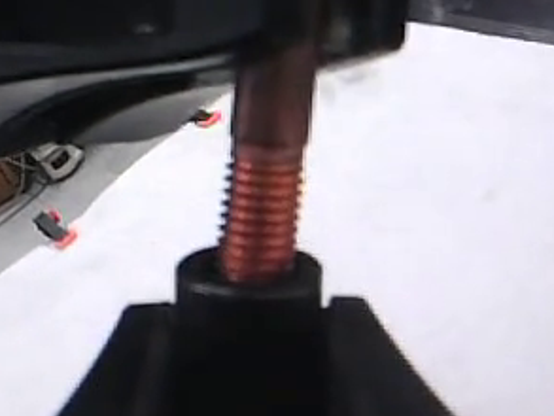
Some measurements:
Query: What is the depth value of the bolt at (275,84)?
1) 0.064 m
2) 0.106 m
Result: 2
Query: Quick one: depth of the spot at (48,40)?
1) 0.029 m
2) 0.122 m
3) 0.060 m
4) 0.248 m
Result: 2
Query: Need depth of the spot at (537,140) from the camera.
1) 0.578 m
2) 0.348 m
Result: 1
Query: Work out how far the spot at (103,6) is from the camera's viewpoint.
1) 0.115 m
2) 0.045 m
3) 0.072 m
4) 0.029 m
Result: 1
Query: What's the distance from my viewpoint to the spot at (103,80)?
1) 0.201 m
2) 0.047 m
3) 0.124 m
4) 0.076 m
Result: 3
Query: What's the length of the vector from the spot at (103,6) to the bolt at (275,84) (m)?
Result: 0.026 m
Query: What's the camera depth reading for the spot at (256,65)?
1) 0.107 m
2) 0.066 m
Result: 1
Query: Find the distance between the spot at (537,140) and the spot at (103,80).
1) 0.711 m
2) 1.031 m
3) 1.494 m
4) 0.490 m
Result: 4
